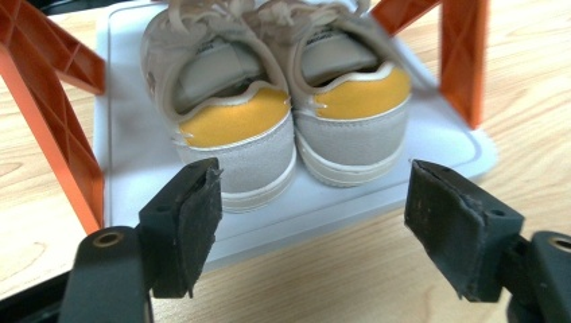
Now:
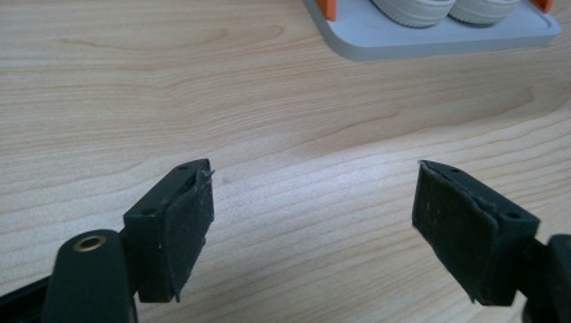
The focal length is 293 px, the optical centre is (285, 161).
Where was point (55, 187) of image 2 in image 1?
out of view
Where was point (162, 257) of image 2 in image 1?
on the gripper
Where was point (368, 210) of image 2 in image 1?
out of view
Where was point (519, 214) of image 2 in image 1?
on the gripper
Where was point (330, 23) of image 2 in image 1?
hidden
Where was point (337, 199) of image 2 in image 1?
out of view
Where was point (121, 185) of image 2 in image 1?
out of view
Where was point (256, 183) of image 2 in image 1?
out of view
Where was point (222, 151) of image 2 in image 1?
out of view
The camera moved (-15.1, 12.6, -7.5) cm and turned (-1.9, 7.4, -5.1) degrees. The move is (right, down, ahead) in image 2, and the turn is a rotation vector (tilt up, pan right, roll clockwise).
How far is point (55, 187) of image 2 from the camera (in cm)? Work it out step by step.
Match in image 1: out of view, so can't triangulate
Depth ~ 13.0 cm
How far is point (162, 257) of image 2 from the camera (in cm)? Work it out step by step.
Match in image 1: it moves with the camera, so can't triangulate
Depth ~ 6.6 cm
